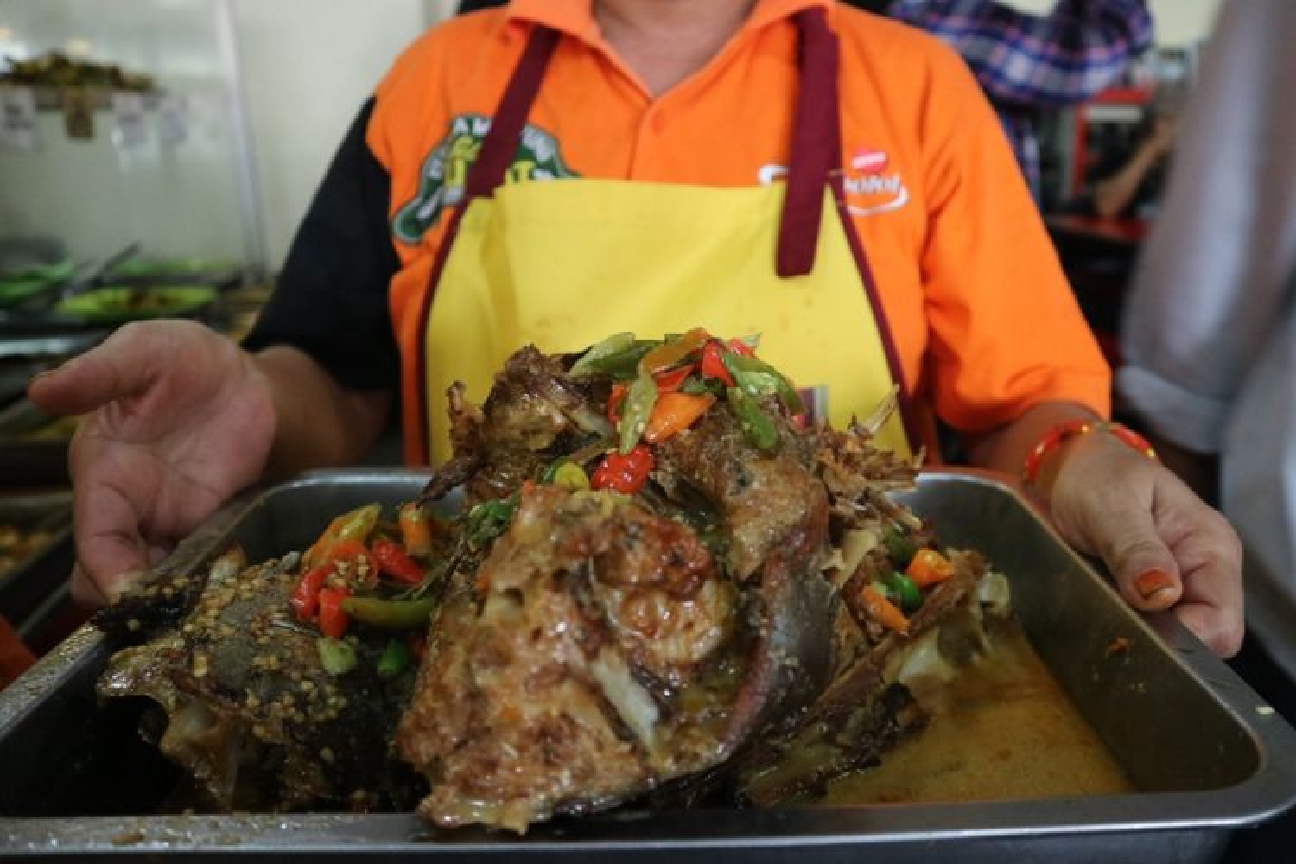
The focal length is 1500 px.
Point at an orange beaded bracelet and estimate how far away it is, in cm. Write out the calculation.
Position in the image: (1077, 431)
Opposite edges: (1027, 455), (1144, 438)
Apparent size = sqrt((1144 - 1027)**2 + (455 - 438)**2) = 118 px
True size ~ 6.6 cm
Depth = focal length * true size / apparent size = 1500 * 6.6 / 118 = 83.9 cm
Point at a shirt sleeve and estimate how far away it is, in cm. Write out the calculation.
Position in the image: (994, 279)
Opposite edges: (942, 61), (1025, 406)
Apparent size = sqrt((1025 - 942)**2 + (406 - 61)**2) = 355 px
True size ~ 22.0 cm
Depth = focal length * true size / apparent size = 1500 * 22.0 / 355 = 93.0 cm
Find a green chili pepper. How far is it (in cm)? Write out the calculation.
Position in the image: (389, 612)
Opposite edges: (343, 609), (431, 614)
Apparent size = sqrt((431 - 343)**2 + (614 - 609)**2) = 88 px
True size ~ 3.9 cm
Depth = focal length * true size / apparent size = 1500 * 3.9 / 88 = 66.5 cm
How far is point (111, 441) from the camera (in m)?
0.790
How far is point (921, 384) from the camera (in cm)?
98.7
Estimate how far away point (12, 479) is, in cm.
123.3
